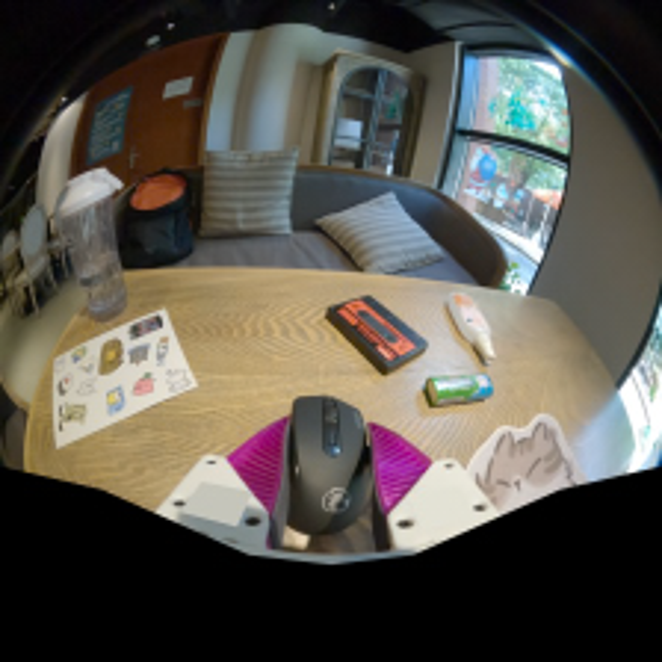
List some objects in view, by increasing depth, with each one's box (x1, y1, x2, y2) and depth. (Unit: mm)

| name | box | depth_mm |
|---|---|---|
| green battery | [426, 375, 494, 408] | 256 |
| black red cassette tape | [328, 296, 429, 375] | 329 |
| white orange bottle | [446, 293, 496, 364] | 367 |
| black bag | [118, 168, 192, 269] | 776 |
| striped pillow | [198, 148, 298, 236] | 976 |
| striped pillow | [316, 192, 443, 275] | 1028 |
| gray sofa | [177, 166, 505, 287] | 1096 |

